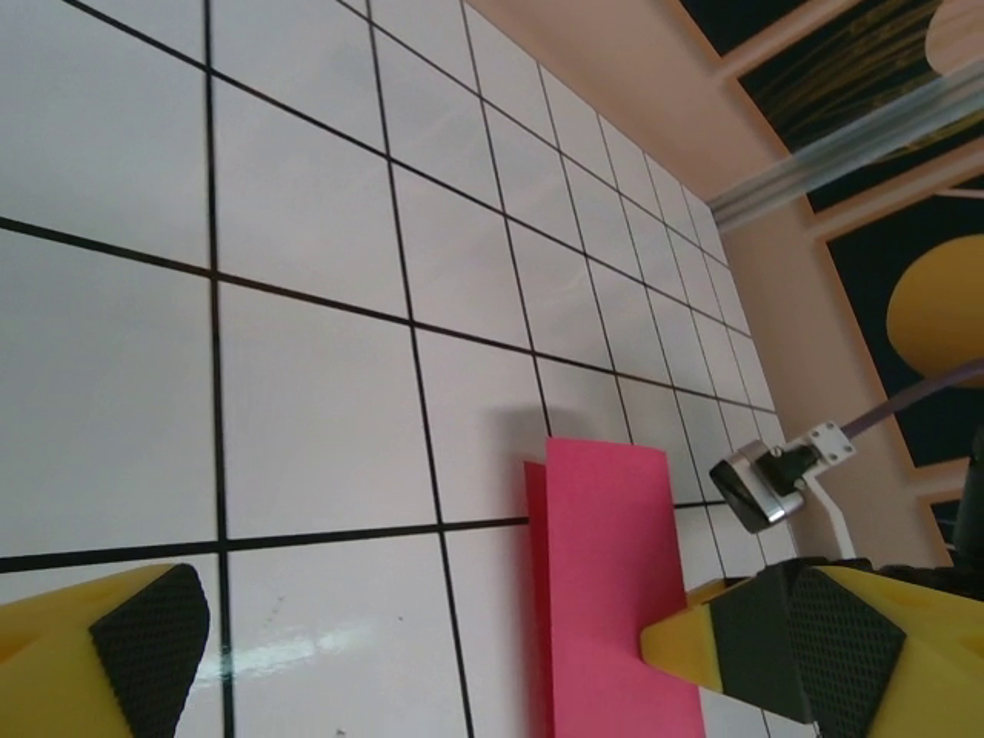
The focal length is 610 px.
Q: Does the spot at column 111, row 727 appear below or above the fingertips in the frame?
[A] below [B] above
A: [A] below
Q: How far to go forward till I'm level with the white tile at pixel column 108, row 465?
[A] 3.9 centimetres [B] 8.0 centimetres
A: [B] 8.0 centimetres
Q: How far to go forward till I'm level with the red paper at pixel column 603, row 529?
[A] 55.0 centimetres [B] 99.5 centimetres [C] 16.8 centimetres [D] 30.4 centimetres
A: [C] 16.8 centimetres
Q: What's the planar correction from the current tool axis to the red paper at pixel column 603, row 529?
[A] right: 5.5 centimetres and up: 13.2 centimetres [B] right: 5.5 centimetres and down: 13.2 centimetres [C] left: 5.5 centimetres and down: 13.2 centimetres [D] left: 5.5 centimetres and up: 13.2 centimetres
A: [B] right: 5.5 centimetres and down: 13.2 centimetres
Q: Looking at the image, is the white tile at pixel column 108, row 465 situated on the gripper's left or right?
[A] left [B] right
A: [A] left
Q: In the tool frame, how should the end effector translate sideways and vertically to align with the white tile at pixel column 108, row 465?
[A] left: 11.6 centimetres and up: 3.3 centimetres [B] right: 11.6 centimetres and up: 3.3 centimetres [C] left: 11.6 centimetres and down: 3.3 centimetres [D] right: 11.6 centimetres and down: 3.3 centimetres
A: [C] left: 11.6 centimetres and down: 3.3 centimetres
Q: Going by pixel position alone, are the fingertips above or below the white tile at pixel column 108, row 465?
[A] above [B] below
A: [B] below
